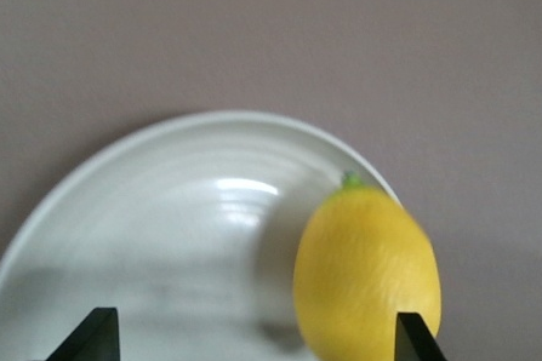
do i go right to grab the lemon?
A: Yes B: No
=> A
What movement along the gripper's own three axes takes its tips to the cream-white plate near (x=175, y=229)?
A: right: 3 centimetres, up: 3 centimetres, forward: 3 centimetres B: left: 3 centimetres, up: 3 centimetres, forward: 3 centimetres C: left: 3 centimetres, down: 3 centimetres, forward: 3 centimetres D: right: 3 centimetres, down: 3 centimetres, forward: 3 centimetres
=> B
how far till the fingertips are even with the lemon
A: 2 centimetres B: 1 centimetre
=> A
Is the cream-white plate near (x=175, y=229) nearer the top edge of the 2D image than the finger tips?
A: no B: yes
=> B
